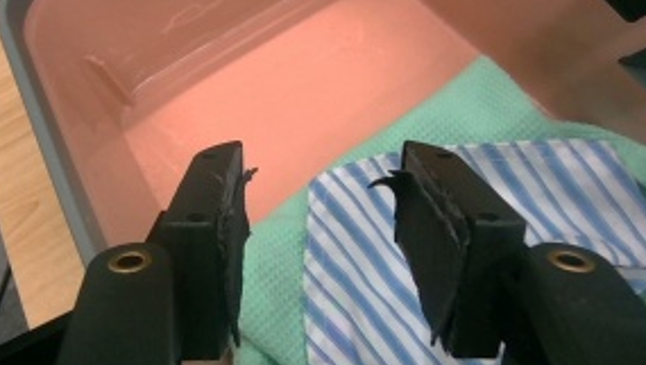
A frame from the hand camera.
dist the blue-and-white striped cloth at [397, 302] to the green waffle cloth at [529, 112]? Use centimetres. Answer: ~9.3cm
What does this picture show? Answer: A black two-fingered gripper is held over a pinkish bin containing a green textured cloth and a blue-and-white striped cloth.
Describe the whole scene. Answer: A pinkish plastic bin with a grey rim sits on a light wooden surface. Inside it, a blue-and-white striped cloth lies on a green waffle-textured cloth, and much of the bin's floor is bare. Two black gripper fingers with worn, ragged edges reach in from the bottom of the view.
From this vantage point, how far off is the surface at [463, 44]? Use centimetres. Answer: ~25.7cm
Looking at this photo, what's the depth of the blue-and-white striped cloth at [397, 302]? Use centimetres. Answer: ~17.7cm
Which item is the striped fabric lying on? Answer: The green textured cloth
